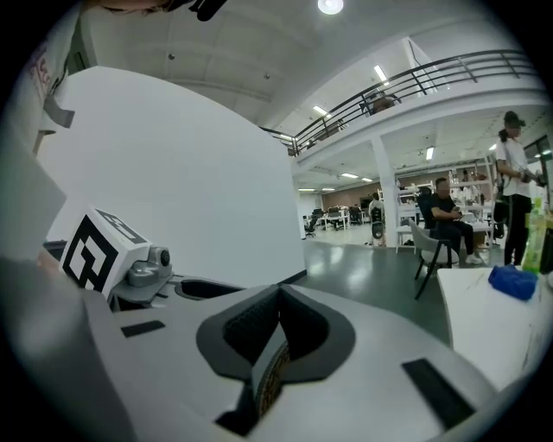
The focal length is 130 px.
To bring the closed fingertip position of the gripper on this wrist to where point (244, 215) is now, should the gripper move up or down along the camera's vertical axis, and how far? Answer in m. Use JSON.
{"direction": "up", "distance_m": 0.106}

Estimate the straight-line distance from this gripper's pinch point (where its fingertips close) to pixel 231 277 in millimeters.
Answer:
1367

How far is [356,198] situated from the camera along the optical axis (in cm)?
680.8

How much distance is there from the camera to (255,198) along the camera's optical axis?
4.808ft

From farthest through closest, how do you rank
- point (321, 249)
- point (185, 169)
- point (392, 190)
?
point (321, 249) → point (392, 190) → point (185, 169)

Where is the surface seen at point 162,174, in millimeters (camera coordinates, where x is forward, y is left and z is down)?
(872, 1039, -401)

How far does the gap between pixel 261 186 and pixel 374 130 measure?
263.1 centimetres

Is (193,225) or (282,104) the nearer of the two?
(193,225)

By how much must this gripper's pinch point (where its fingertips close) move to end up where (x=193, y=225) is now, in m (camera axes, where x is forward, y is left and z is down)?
(0.955, 0.783, -0.003)

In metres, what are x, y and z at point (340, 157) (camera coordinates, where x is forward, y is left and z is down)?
(3.369, -1.771, -1.834)

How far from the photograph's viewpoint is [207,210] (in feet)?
3.758

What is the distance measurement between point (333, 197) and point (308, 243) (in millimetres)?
4970

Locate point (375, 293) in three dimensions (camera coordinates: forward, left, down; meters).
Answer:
(1.113, -1.036, 0.794)

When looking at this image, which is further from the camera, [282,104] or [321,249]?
[282,104]

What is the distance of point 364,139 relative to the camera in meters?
2.221

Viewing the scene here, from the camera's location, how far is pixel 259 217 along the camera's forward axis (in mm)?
1490

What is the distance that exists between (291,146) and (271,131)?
3.134 ft

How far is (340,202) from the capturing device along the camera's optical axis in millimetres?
7473

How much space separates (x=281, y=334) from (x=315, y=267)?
140.4 cm

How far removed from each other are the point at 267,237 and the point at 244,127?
4.628 ft

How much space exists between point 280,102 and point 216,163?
16.199 feet

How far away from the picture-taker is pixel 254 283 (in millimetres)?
1409

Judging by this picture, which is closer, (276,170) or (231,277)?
(231,277)

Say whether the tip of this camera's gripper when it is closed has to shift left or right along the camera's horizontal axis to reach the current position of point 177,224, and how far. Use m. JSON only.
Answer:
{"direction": "left", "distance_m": 0.895}

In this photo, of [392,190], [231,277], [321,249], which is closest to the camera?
[231,277]

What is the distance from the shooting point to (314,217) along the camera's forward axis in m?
6.039

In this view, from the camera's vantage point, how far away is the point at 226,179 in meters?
1.261
